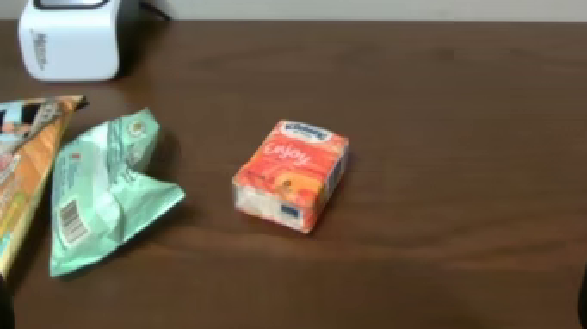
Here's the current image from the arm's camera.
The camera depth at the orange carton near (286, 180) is 33.0 centimeters.
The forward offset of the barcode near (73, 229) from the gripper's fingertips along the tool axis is 18.1 centimeters.
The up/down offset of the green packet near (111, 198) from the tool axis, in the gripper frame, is 10.4 centimeters down.
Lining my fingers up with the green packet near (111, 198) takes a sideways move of 9.8 centimeters left.
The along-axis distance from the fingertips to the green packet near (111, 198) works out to 18.9 centimeters.
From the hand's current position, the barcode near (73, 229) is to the left.
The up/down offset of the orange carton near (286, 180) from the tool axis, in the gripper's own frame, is 10.5 centimeters down.
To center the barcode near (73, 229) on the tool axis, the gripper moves 11.8 centimeters left and 11.9 centimeters down.
